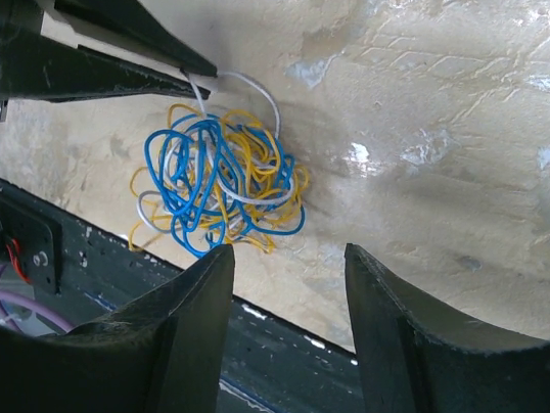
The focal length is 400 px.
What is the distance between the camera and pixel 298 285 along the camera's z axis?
0.228 metres

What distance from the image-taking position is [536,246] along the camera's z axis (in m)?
0.156

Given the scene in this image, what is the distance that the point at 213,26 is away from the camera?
22.2cm

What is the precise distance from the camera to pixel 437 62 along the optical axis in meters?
0.163

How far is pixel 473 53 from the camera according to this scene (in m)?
0.154

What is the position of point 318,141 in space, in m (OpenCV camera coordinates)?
(0.022, -0.033, 0.201)

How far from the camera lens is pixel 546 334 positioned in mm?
161

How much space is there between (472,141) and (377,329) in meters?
0.106

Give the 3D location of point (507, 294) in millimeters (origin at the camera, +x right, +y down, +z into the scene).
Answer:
(99, 38, 167)

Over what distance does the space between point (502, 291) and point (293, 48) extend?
14.8cm

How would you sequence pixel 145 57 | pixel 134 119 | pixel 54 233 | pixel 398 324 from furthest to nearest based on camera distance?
1. pixel 54 233
2. pixel 134 119
3. pixel 145 57
4. pixel 398 324

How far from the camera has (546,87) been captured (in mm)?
143

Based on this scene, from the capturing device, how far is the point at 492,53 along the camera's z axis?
151mm

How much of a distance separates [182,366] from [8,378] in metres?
0.047

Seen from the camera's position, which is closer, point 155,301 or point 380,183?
point 155,301

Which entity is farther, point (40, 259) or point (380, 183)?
point (40, 259)

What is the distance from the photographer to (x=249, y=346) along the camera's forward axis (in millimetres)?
256

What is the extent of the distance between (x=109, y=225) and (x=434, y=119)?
253 millimetres

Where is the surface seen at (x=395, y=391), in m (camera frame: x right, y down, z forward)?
(0.023, 0.036, 0.076)

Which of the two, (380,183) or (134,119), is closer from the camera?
(380,183)

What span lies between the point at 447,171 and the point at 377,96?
0.149 feet

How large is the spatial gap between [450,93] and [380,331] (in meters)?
0.116

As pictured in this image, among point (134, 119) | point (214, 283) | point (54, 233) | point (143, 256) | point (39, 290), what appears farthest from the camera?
point (39, 290)
